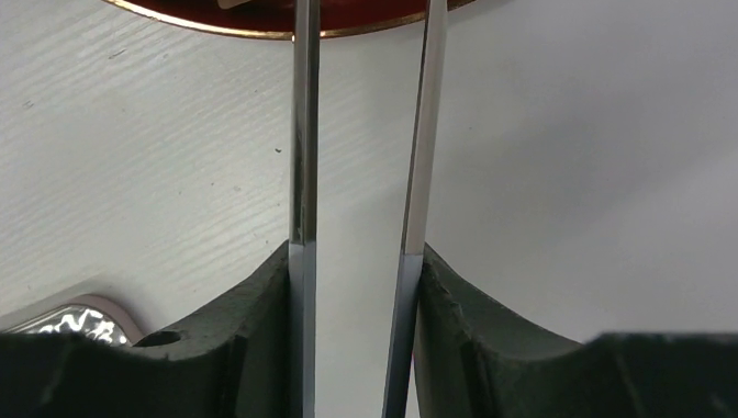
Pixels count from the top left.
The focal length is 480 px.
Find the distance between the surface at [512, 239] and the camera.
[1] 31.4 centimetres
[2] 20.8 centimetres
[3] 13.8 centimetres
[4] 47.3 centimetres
2
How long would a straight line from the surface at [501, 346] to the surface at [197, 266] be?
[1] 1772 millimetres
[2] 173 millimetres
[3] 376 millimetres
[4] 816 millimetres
2
